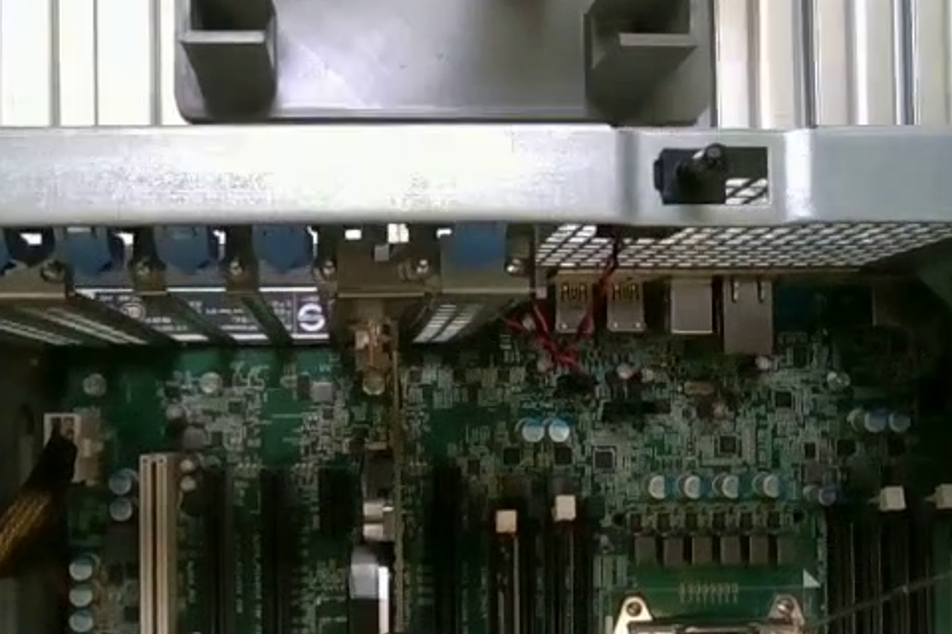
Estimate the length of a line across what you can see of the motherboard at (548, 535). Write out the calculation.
Real size ≈ 30.8 cm
Opposite edges: (71, 509), (926, 556)
Size in pixels = √((926 − 71)² + (556 − 509)²) = 856 px
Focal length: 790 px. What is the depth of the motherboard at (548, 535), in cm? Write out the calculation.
Distance = focal length × real size ÷ size in pixels = 790 × 30.8 ÷ 856 = 28.4 cm
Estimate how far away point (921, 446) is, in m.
0.283
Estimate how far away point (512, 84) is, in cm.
29.8
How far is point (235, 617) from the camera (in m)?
0.275
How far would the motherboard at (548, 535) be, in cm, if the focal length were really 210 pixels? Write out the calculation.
Distance = focal length × real size ÷ size in pixels = 210 × 30.8 ÷ 856 = 7.6 cm
